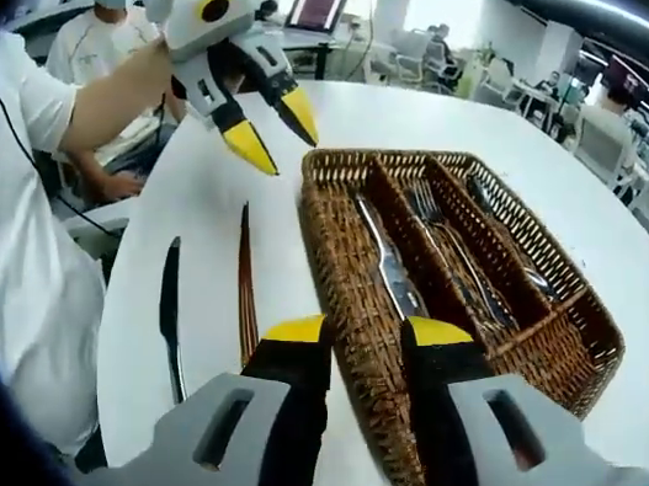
[request] i need the depth for the brown-handled utensil located at x=248, y=283
Use inches. No need to be exact.
[reply] Approximately 9 inches.
[request] Let me know the depth of the black knife located at x=169, y=314. Use inches. No need to be exact.
[reply] Approximately 8 inches.
[request] depth check: the wicker basket located at x=331, y=255 vs the surface at x=389, y=250, which is farther
[reply] The surface at x=389, y=250.
[request] Estimate the camera's range to the surface at x=509, y=92. Use inches. No need to be exact.
[reply] Approximately 87 inches.
[request] How far into the scene is the surface at x=324, y=265, counting from the camera (inches)? No need to be exact.
[reply] Approximately 9 inches.
[request] distance camera the surface at x=154, y=281
Use inches. No need to be exact.
[reply] Approximately 8 inches.
